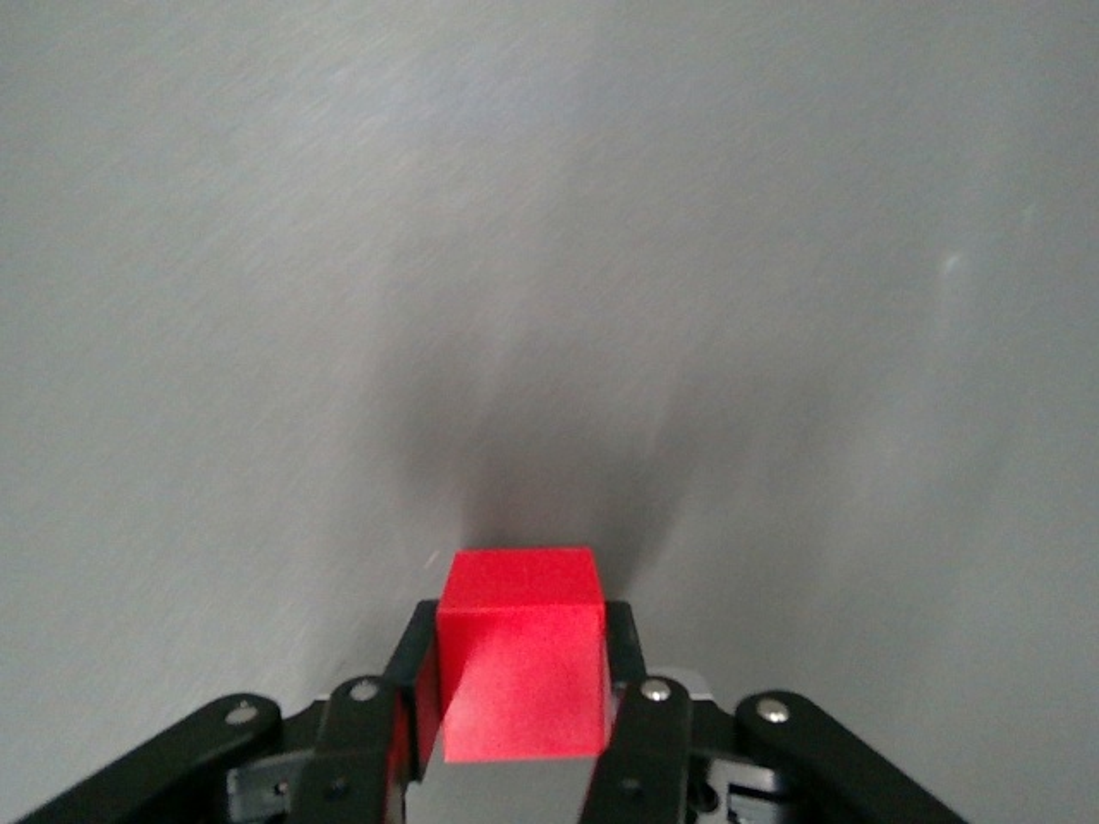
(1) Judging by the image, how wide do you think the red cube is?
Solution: 33 mm
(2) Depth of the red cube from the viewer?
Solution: 133 mm
